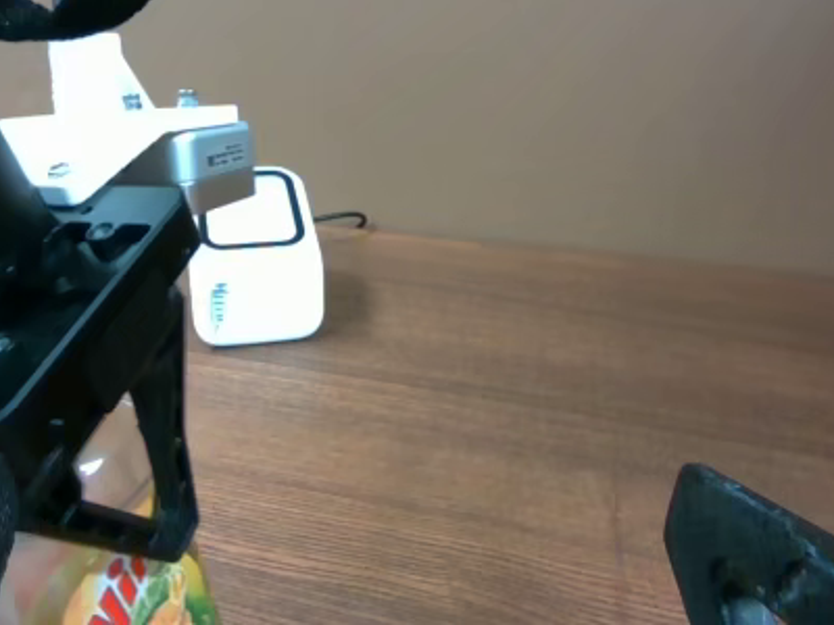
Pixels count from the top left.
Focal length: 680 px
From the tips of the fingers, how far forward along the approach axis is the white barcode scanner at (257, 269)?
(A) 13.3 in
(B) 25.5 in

A

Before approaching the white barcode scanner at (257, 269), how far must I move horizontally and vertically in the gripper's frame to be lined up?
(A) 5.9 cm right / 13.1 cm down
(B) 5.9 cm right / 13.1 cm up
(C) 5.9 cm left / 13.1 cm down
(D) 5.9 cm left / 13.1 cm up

C

